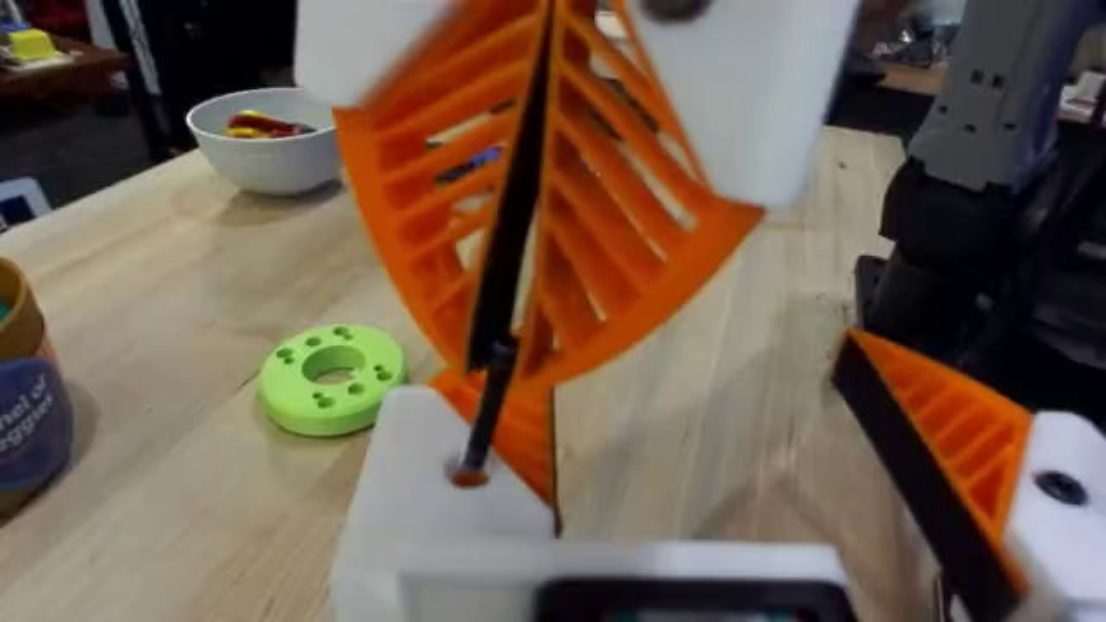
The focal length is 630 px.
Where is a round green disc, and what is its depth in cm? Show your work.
Location: (332, 370)
Edge pixels: (260, 380), (403, 380)
Span in the image = 403 - 260 = 143 px
Physical span ~ 8.6 cm
Depth = focal length * physical span / span in the image = 630 * 8.6 / 143 = 37.9 cm
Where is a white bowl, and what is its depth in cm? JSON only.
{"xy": [270, 165], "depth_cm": 56.5}
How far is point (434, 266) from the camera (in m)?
0.144
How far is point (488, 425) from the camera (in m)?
0.137
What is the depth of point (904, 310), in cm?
44.5
